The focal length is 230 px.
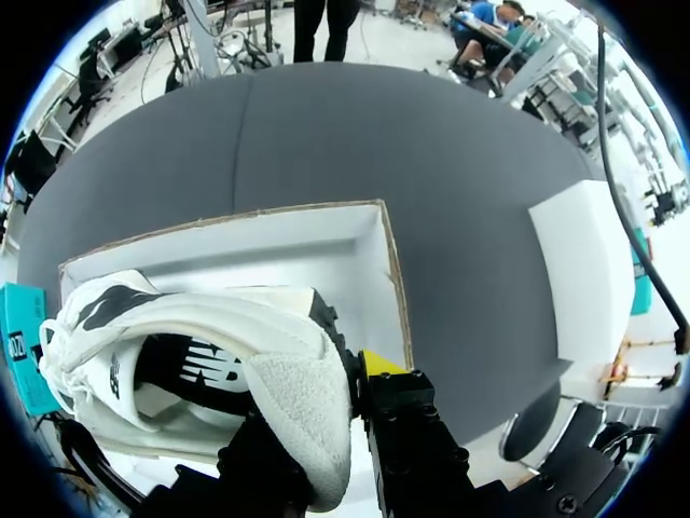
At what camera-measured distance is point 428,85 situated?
0.334 metres

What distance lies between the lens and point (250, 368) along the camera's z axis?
69 mm

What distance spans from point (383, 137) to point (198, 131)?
28.3cm

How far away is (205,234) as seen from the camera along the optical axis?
0.142 meters

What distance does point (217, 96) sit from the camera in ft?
0.870

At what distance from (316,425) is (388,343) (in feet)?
0.370

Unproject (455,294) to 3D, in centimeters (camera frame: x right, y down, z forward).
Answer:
(13.6, 3.5, 26.0)

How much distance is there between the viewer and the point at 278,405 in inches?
2.44

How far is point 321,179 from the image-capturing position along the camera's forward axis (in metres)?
0.260

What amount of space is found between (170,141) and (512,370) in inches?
25.47

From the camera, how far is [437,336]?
0.248 metres

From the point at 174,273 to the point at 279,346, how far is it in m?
0.224

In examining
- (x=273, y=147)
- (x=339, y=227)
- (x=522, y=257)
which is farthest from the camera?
(x=522, y=257)

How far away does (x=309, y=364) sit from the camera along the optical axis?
75 mm

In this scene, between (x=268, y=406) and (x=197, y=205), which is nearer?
(x=268, y=406)

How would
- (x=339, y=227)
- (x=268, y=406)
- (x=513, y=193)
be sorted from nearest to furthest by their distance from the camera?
1. (x=268, y=406)
2. (x=339, y=227)
3. (x=513, y=193)

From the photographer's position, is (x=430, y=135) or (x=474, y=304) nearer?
(x=474, y=304)

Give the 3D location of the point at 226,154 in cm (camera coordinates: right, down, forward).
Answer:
(-16.1, -14.9, 24.9)

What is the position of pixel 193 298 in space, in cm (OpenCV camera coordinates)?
(-6.7, 1.4, 8.3)

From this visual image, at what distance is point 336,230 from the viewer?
17.6 centimetres

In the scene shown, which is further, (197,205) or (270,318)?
(197,205)

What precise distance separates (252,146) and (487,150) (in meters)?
0.395

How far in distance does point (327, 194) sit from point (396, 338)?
181mm
